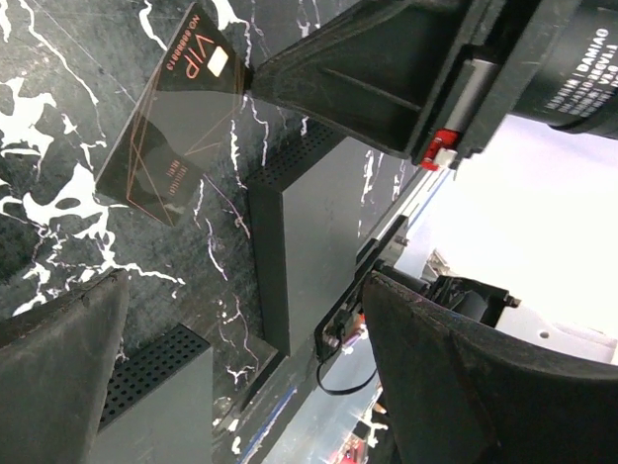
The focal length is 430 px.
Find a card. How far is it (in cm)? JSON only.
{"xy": [163, 154], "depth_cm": 18.6}
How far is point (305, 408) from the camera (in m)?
0.497
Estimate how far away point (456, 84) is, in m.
0.157
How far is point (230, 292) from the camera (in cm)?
27.3
